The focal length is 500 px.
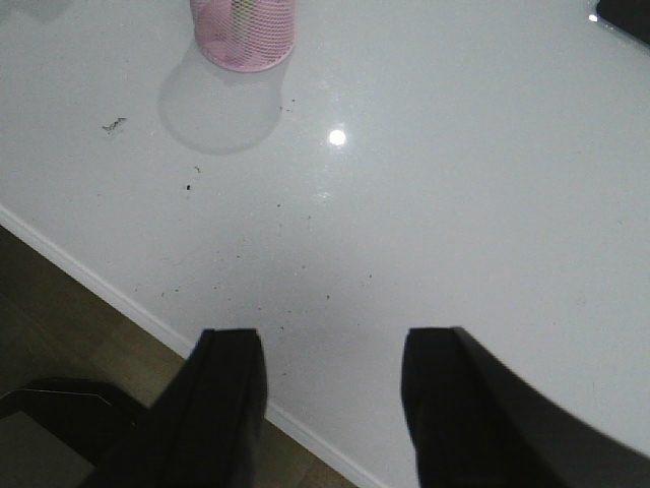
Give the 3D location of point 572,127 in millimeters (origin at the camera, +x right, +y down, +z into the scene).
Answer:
(202, -85, 408)

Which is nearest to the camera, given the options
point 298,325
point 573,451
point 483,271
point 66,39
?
point 573,451

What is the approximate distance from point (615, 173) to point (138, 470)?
0.42m

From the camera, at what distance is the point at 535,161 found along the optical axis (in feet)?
1.29

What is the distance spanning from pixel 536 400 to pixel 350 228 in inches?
11.10

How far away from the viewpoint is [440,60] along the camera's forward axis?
16.61 inches

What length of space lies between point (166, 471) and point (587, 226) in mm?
377

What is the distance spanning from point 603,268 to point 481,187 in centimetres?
10.3

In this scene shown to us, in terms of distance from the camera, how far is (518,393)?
8.1 cm

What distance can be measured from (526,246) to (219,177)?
0.23m

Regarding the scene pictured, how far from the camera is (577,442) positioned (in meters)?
0.07

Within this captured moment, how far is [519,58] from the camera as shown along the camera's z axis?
430 mm

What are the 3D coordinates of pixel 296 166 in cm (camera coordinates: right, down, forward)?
(-1.9, -4.9, 37.4)

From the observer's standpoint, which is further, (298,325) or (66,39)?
(66,39)

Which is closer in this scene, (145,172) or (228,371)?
(228,371)

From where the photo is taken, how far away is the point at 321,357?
0.33 m

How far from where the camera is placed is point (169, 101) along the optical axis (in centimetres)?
38.5

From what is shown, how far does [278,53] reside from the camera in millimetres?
399

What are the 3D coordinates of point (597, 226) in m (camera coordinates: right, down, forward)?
(0.206, -0.005, 0.376)

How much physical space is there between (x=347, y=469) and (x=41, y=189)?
0.905 ft

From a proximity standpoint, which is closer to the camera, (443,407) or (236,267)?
(443,407)

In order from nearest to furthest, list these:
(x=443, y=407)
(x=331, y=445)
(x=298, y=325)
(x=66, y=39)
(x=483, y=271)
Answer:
(x=443, y=407)
(x=331, y=445)
(x=298, y=325)
(x=483, y=271)
(x=66, y=39)

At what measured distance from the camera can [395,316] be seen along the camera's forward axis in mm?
338
